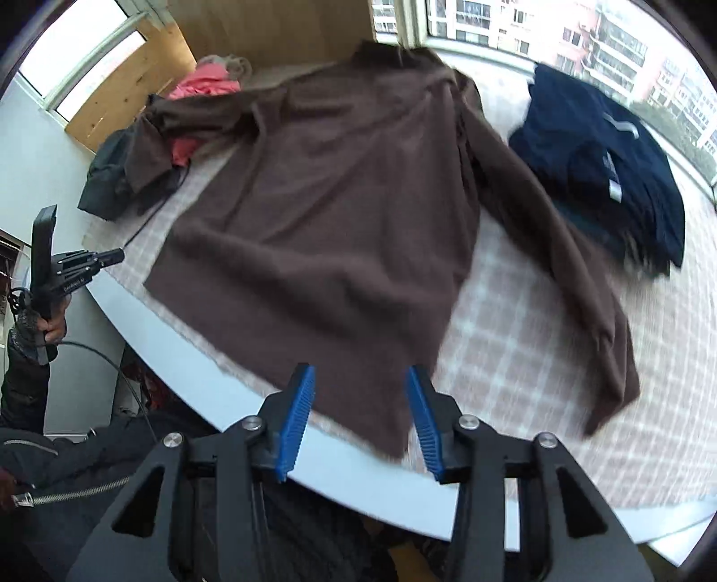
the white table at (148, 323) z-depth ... 0.304 metres.
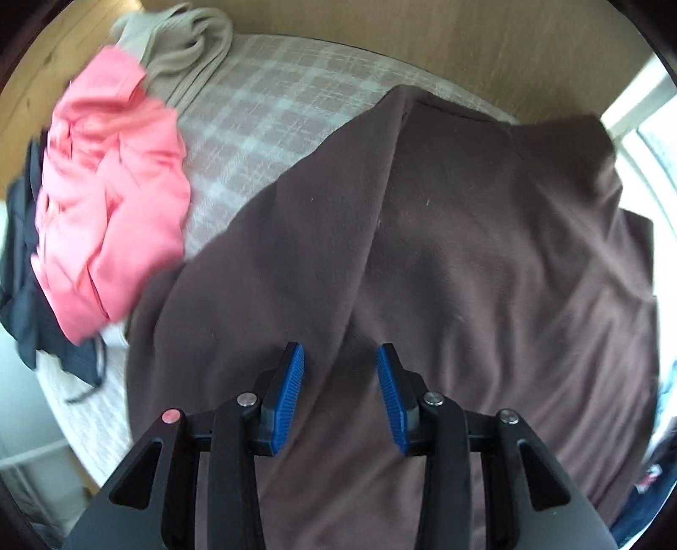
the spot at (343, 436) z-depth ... 0.119 metres.
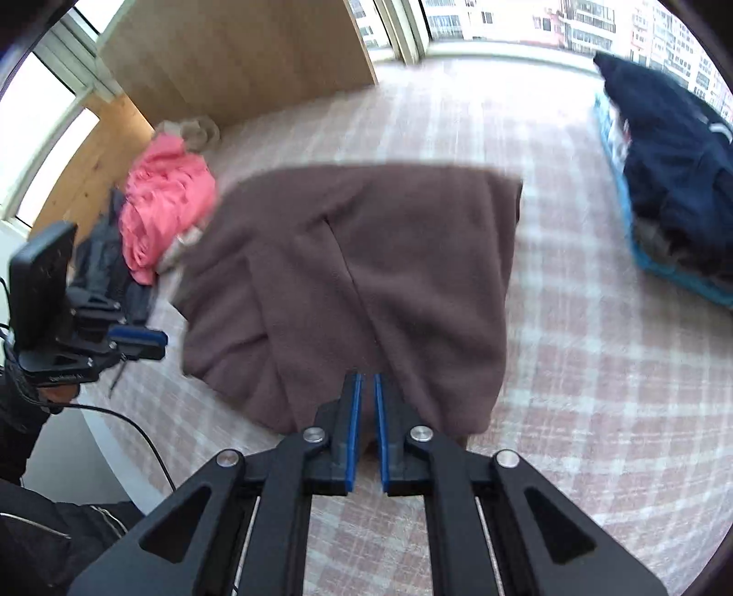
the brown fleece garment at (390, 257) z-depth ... 0.180 metres.
